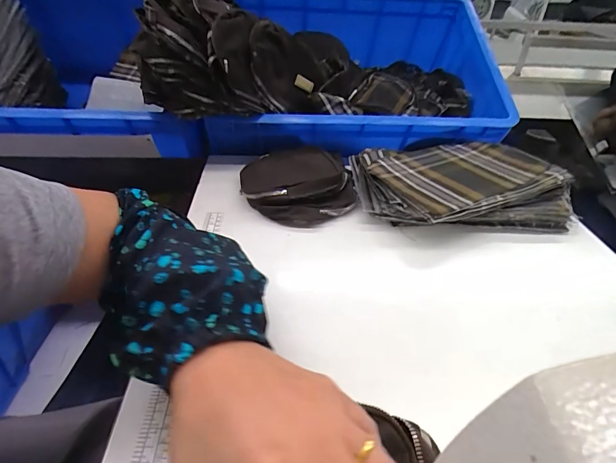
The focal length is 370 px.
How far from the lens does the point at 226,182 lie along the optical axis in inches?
21.63

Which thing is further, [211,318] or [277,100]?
[277,100]

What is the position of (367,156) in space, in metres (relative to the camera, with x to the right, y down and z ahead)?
(0.090, -0.113, 0.563)

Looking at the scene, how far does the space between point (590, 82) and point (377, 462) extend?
1.200 metres

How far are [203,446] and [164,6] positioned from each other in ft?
1.707

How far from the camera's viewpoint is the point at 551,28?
1228mm

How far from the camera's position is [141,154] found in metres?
0.592

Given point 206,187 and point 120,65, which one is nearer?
point 206,187

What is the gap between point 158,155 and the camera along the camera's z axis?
611mm

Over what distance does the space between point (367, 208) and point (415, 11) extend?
1.815 ft

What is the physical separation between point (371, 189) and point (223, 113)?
0.794ft

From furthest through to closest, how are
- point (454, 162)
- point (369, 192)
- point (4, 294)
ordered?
point (454, 162) > point (369, 192) > point (4, 294)

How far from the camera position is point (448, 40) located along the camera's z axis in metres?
0.913

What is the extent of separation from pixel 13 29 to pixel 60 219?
560 mm

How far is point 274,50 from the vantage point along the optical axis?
58.1cm

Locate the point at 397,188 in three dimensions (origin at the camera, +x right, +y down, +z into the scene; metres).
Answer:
(0.119, -0.057, 0.494)

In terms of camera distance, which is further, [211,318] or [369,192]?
[369,192]

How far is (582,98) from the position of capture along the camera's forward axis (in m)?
1.019

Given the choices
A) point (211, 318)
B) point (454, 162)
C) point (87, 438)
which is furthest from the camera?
point (454, 162)

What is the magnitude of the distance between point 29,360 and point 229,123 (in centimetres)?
55.3

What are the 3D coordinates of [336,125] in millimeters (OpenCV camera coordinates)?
(46, -171, 600)

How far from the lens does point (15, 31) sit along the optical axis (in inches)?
24.25

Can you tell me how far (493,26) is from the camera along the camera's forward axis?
1323 millimetres
